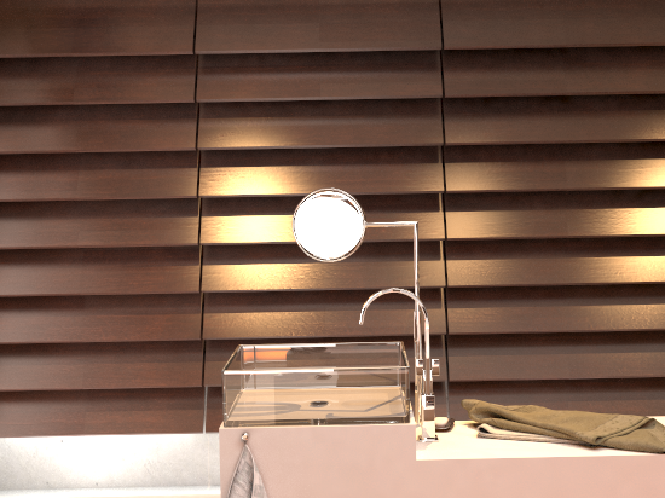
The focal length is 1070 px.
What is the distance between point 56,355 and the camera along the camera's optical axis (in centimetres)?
439

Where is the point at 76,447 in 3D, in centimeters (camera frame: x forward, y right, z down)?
(453, -106, 83)

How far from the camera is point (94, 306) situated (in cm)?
438

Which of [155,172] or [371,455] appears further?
[155,172]

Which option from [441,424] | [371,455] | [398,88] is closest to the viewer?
[371,455]

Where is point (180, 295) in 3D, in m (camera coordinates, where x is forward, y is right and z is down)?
(4.39, -0.62, 0.19)

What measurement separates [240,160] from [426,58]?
855mm

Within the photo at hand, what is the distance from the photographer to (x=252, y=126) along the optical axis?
169 inches

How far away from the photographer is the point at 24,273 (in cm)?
435

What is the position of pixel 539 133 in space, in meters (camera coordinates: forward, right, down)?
(4.23, 0.83, -0.46)

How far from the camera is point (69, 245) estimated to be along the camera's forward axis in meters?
4.29

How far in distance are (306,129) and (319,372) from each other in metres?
2.07

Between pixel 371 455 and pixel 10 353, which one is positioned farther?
pixel 10 353

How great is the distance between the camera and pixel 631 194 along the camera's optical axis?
4.31 m

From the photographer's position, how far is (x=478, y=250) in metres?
4.33

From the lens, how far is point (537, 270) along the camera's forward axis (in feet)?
14.1

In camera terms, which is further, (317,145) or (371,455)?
(317,145)

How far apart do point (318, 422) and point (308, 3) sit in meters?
2.40

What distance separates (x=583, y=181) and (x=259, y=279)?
4.43 ft

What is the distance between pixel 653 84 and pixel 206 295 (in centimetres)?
199

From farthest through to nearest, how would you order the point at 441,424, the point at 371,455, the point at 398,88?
the point at 398,88
the point at 441,424
the point at 371,455

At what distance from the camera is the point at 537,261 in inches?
169

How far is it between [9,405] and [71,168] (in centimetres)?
99
